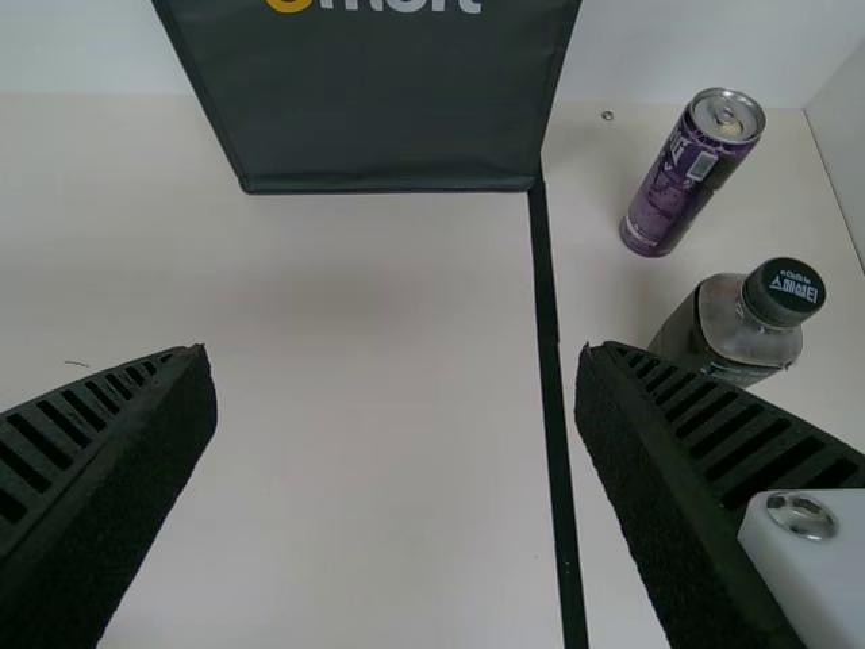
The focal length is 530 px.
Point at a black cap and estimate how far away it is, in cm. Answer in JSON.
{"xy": [785, 291], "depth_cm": 30.7}
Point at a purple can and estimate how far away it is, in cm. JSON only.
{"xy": [719, 129], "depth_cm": 38.0}
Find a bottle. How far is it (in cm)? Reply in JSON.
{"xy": [734, 331], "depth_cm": 33.3}
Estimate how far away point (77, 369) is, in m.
0.451
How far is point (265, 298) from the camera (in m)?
0.483
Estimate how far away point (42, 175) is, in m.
0.537
